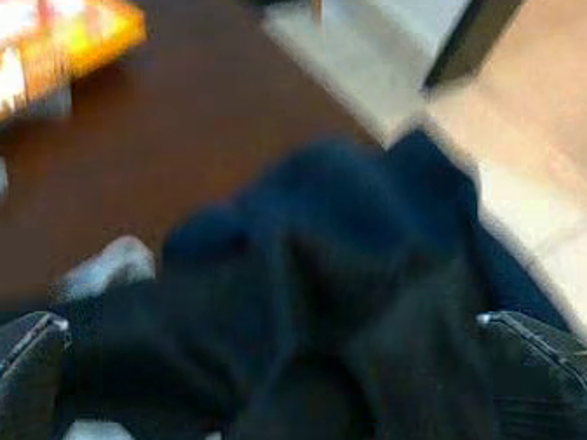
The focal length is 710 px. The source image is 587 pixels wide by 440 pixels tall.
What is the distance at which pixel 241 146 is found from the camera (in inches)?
12.95

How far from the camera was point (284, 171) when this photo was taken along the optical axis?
317mm

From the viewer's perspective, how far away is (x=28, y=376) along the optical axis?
8.8 centimetres

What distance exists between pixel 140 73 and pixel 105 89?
2.1 centimetres

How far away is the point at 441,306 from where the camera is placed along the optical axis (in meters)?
0.257

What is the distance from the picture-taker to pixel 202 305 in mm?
233

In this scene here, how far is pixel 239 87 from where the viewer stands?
13.93 inches

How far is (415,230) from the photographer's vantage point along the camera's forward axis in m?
0.296

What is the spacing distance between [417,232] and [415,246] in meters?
0.013

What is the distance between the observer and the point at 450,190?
12.74 inches

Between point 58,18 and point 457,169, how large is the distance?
19.4cm

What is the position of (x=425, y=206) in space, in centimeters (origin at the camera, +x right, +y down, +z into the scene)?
(5.6, -0.6, 31.7)

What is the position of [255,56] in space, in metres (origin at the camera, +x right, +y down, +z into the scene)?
(-0.021, -0.084, 0.373)

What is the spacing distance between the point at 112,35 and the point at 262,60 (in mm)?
83

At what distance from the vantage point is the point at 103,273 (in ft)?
0.776

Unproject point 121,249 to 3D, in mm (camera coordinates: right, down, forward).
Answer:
(-68, 12, 274)

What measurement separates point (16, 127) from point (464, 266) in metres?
0.193
